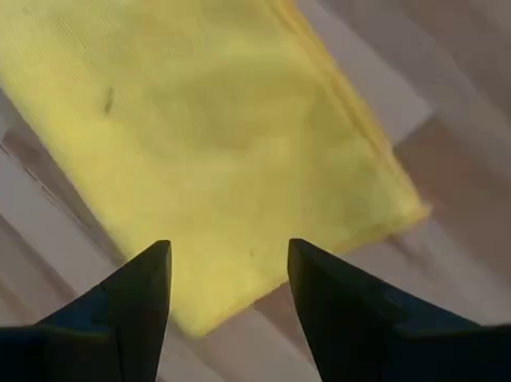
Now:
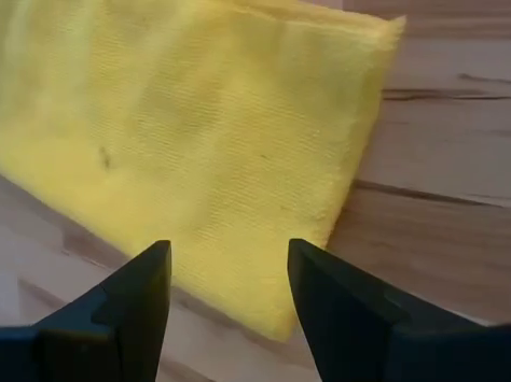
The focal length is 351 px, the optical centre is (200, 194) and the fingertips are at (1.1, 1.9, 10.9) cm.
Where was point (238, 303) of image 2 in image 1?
[181, 296]
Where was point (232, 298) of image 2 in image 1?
[180, 290]
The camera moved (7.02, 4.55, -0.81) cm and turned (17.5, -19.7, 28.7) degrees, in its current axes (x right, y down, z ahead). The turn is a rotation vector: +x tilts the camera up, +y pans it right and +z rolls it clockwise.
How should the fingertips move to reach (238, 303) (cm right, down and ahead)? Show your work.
Match in image 1: (181, 296)
Lens distortion: small
Without the rotation = (181, 296) rotated by (-17.5, 19.7, -28.7) degrees = (404, 399)
Disparity in x = 404 - 238 = 166 px
Pixels from centre = 404 - 200 = 204 px
Depth = (focal length * move right - pixels from centre * move ahead) / disparity = (351 * 7.02 - 204 * (-0.81)) / 166 = (2464.02 - (-165.24)) / 166 = 2629.26 / 166 = 15.8 cm
Right of the camera = (x - centre x) * depth / focal length = (238 - 200) * 15.8 / 351 = 1.7 cm
Down from the camera = (y - centre y) * depth / focal length = (303 - 194) * 15.8 / 351 = 4.9 cm
Offset = (right, down, depth) - fingertips = (1.7, 4.9, 15.8) - (1.1, 1.9, 10.9) = (0.6, 3.0, 4.9) cm
Would closing now pinch that exact spot? no
